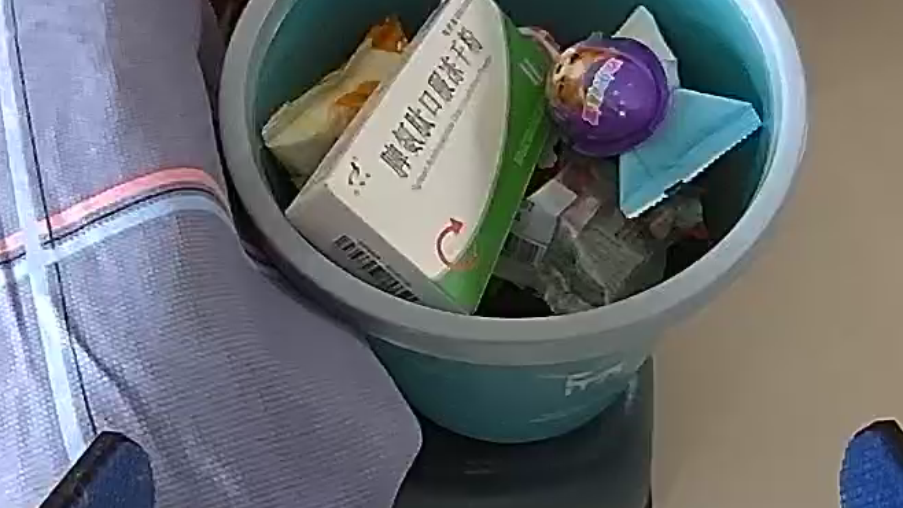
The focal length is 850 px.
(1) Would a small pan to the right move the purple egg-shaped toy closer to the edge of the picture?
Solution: No.
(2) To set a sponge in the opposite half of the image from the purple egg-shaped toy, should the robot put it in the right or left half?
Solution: Left.
